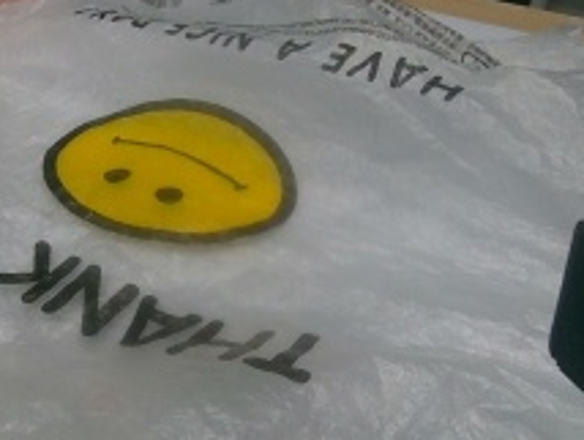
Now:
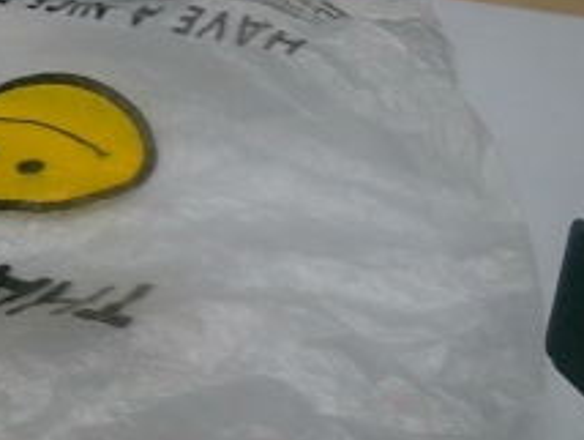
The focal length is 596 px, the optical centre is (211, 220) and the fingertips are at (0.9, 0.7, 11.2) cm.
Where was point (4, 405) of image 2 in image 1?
out of view
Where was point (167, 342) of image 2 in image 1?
[347, 403]
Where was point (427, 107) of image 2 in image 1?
out of view
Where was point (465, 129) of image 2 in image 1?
out of view
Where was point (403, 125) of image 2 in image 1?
[572, 184]
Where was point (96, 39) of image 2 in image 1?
[236, 69]
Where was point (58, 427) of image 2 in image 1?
out of view
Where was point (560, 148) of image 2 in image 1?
out of view
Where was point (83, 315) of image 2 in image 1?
[254, 364]
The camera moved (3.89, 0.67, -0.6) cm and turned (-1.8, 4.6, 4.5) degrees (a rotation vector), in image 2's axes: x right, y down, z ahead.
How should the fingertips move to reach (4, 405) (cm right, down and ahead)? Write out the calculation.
Same point in image 1: out of view, so can't triangulate
Estimated depth ~ 17.1 cm
Right of the camera = (x - centre x) * depth / focal length = (4 - 211) * 17.1 / 596 = -5.9 cm
Down from the camera = (y - centre y) * depth / focal length = (405 - 220) * 17.1 / 596 = 5.3 cm
Offset = (right, down, depth) - fingertips = (-5.9, 5.3, 17.1) - (0.9, 0.7, 11.2) = (-6.8, 4.6, 5.9) cm
Between the fingers? no
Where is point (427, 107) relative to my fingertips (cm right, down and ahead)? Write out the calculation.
Same point in image 1: out of view, so can't triangulate
Estimated depth ~ 25.8 cm
Right of the camera = (x - centre x) * depth / focal length = (427 - 211) * 25.8 / 596 = 9.4 cm
Down from the camera = (y - centre y) * depth / focal length = (107 - 220) * 25.8 / 596 = -4.9 cm
Offset = (right, down, depth) - fingertips = (9.4, -4.9, 25.8) - (0.9, 0.7, 11.2) = (8.5, -5.6, 14.6) cm
Between the fingers? no
